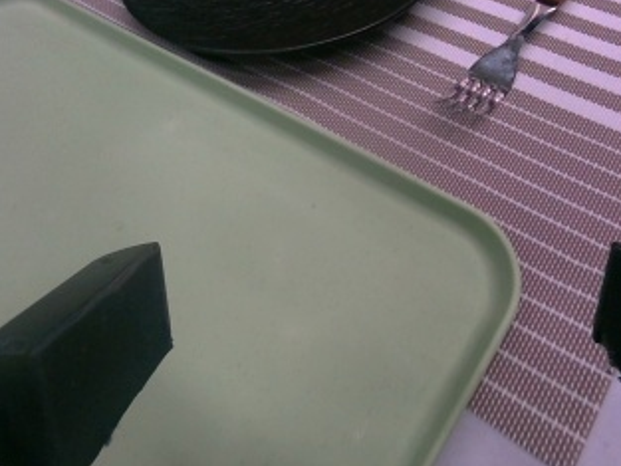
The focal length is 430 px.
Find the real distance, not the image one, between the point at (409, 342) and the point at (60, 149).
I'd say 20.3 centimetres.
Find the real distance, not the image one, between the fork near (491, 76) and the plate near (268, 20).
I'd say 12.8 centimetres.
Find the real distance, not the image one, between the striped mat near (598, 203) and the point at (241, 324).
I'd say 16.3 centimetres.
Find the real distance, not the image one, between the point at (399, 272) and the point at (572, 381).
I'd say 7.5 centimetres.
Find the real distance, not the image one, between the point at (292, 129) and the point at (354, 76).
I'd say 5.1 centimetres.
I want to know how far the fork near (491, 76) is from the camera.
Roughly 21.6 centimetres.
Assess if the point at (292, 129) is at a larger distance from the camera than the plate near (268, 20).
Nope
what depth is the striped mat near (598, 203) at
Roughly 18.0 centimetres from the viewpoint.
